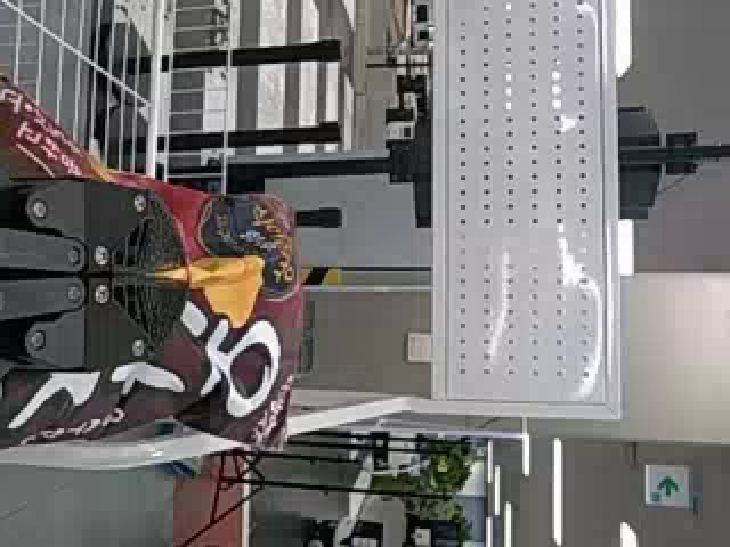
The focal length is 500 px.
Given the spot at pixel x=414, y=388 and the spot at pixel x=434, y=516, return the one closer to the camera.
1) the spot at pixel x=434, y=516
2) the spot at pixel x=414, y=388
2

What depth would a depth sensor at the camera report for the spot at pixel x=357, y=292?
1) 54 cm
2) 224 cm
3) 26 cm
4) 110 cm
2

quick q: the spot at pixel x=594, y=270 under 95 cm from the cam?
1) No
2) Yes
2

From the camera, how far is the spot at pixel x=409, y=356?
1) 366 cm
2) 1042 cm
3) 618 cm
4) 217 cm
4

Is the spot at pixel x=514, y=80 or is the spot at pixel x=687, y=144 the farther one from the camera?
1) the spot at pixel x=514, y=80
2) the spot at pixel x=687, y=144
2

